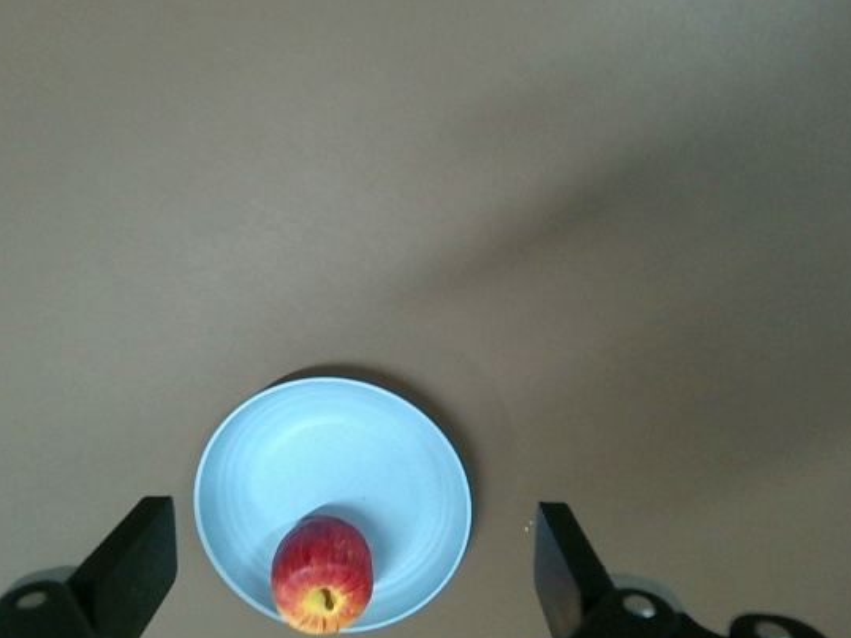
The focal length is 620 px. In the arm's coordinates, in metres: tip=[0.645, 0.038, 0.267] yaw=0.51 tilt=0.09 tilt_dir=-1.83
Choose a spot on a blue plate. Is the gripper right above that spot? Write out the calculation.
Blue plate: pixel (315, 445)
Where the gripper would land: (404, 336)
Error right in the image: about -0.066 m
Error up in the image: about -0.080 m
Image right, in the arm's axes = (cos(yaw), sin(yaw)) = (cos(0.51), sin(0.51)) = (0.873, 0.488)
Image up, in the arm's axes = (-sin(yaw), cos(yaw)) = (-0.488, 0.873)
Move = error right * image right + error up * image up = -0.066 * (0.873, 0.488) + (-0.080) * (-0.488, 0.873) = (-0.019, -0.102) m
Target = tip + move = (0.645, 0.038) + (-0.019, -0.102) = (0.626, -0.064) m
Length of the move = sqrt((-0.019)^2 + (-0.102)^2) = 0.104 m
Lined up (within 0.02 m)? 0.104 >= 0.02, so no
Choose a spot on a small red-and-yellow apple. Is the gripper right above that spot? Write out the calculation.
Small red-and-yellow apple: pixel (321, 567)
Where the gripper would land: (404, 336)
Error right in the image: about -0.054 m
Error up in the image: about -0.146 m
Image right, in the arm's axes = (cos(yaw), sin(yaw)) = (cos(0.51), sin(0.51)) = (0.873, 0.488)
Image up, in the arm's axes = (-sin(yaw), cos(yaw)) = (-0.488, 0.873)
Move = error right * image right + error up * image up = -0.054 * (0.873, 0.488) + (-0.146) * (-0.488, 0.873) = (0.024, -0.154) m
Target = tip + move = (0.645, 0.038) + (0.024, -0.154) = (0.669, -0.116) m
Length of the move = sqrt(0.024^2 + (-0.154)^2) = 0.156 m
Lined up (within 0.02 m)? 0.156 >= 0.02, so no
